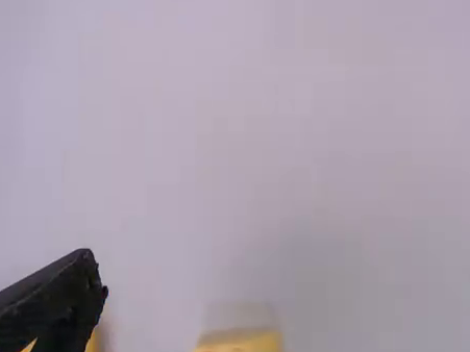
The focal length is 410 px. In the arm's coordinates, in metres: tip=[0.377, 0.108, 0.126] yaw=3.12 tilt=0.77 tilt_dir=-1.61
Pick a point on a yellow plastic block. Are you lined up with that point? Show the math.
Yellow plastic block: pixel (240, 347)
Going straight down, the gripper lands at: (294, 259)
Error right in the image ≈ -0.030 m
Error up in the image ≈ -0.045 m
Image right, in the arm's axes = (cos(yaw), sin(yaw)) = (cos(3.12), sin(3.12)) = (-1.000, 0.022)
Image up, in the arm's axes = (-sin(yaw), cos(yaw)) = (-0.022, -1.000)
Move = error right × image right + error up × image up = -0.030 × (-1.000, 0.022) + (-0.045) × (-0.022, -1.000) = (0.031, 0.044) m
Target = tip + move = (0.377, 0.108) + (0.031, 0.044) = (0.408, 0.152) m
Length of the move = √(0.031² + 0.044²) = 0.054 m
Lined up (within 0.02 m)? 0.054 ≥ 0.02, so no
